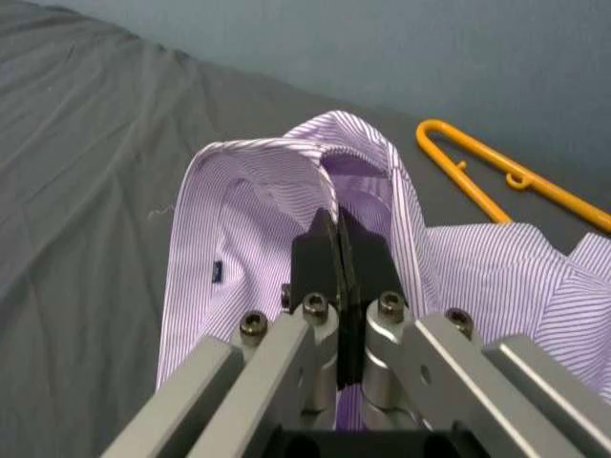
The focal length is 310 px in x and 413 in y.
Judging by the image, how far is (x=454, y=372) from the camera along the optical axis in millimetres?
65

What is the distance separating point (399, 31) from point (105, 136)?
0.394 metres

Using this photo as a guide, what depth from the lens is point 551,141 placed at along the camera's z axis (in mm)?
399

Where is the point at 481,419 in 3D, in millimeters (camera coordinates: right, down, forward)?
(34, 27, 59)

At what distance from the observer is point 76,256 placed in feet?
0.899

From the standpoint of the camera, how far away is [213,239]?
208mm

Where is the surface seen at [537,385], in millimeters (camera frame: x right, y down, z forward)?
(49, 24, 64)

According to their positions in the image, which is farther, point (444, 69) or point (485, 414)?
point (444, 69)

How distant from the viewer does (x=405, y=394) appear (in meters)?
0.091

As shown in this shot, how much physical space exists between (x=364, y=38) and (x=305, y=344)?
1.438 ft

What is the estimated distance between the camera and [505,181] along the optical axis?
0.342 metres

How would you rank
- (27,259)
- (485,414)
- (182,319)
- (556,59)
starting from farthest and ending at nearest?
(556,59) → (27,259) → (182,319) → (485,414)

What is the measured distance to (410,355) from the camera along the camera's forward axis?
8.1 centimetres

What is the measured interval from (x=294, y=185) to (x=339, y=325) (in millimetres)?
90

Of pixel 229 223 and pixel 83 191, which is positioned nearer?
pixel 229 223

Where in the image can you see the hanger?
(517, 177)

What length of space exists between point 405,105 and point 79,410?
1.509 feet

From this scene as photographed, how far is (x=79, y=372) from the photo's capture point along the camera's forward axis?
219 millimetres
